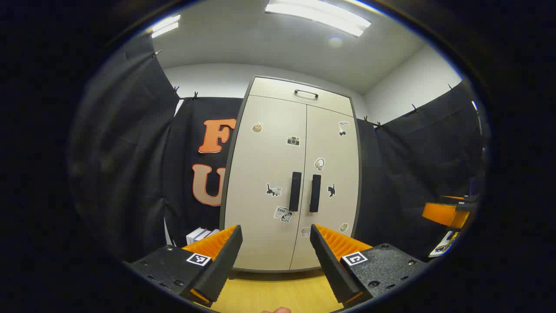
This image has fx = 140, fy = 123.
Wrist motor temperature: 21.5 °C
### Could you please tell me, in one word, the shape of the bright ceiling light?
Rectangular

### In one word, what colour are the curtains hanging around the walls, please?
Black

### I'd like the distance from the camera to the dark horizontal handle at <306, 93>. I need it in cm. Digits only.
60.3

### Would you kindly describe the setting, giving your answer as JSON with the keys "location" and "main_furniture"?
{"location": "indoors", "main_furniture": "cabinet"}

### At what distance from the camera does the surface at <230, 84> appear in cm? Digits only.
171.2

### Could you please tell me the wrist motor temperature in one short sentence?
The wrist motor temperature is 21.5 °C.

### How do the shoe cabinet at <291, 174> and the surface at <161, 138> compare, which is closer to the camera?
shoe cabinet at <291, 174>

